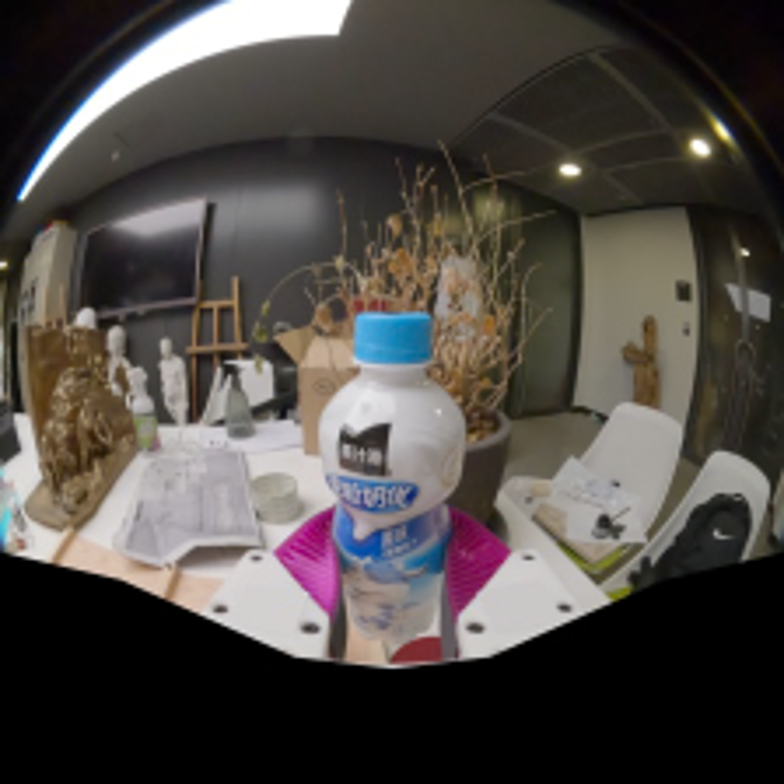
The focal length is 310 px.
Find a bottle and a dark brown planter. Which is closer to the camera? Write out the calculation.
Bottle: at (393, 442), depth ≈ 8.7 cm
Dark brown planter: at (484, 470), depth ≈ 31.1 cm
Depths: 8.7 < 31.1
Answer: bottle
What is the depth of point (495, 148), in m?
2.02
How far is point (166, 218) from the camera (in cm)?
162.5
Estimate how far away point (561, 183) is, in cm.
236.8
